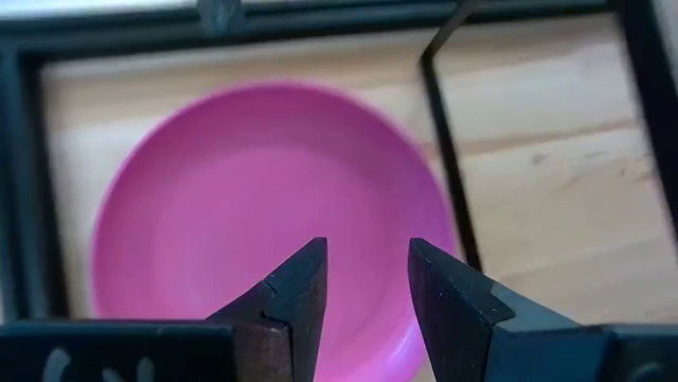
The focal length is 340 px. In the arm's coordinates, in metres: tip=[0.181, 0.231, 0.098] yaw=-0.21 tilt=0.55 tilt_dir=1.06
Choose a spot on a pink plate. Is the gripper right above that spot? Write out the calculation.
Pink plate: at (277, 166)
Going straight down, the gripper lands at: (327, 253)
Gap right in the image ≈ -0.033 m
Gap up in the image ≈ 0.054 m
Image right, in the arm's axes = (cos(yaw), sin(yaw)) = (cos(-0.21), sin(-0.21)) = (0.978, -0.208)
Image up, in the arm's axes = (-sin(yaw), cos(yaw)) = (0.208, 0.978)
Move = gap right × image right + gap up × image up = -0.033 × (0.978, -0.208) + 0.054 × (0.208, 0.978) = (-0.021, 0.060) m
New position = tip + move = (0.181, 0.231) + (-0.021, 0.060) = (0.160, 0.291) m
Distance to move = √((-0.021)² + 0.060²) = 0.064 m
Lined up (within 0.02 m)? 0.064 ≥ 0.02, so no
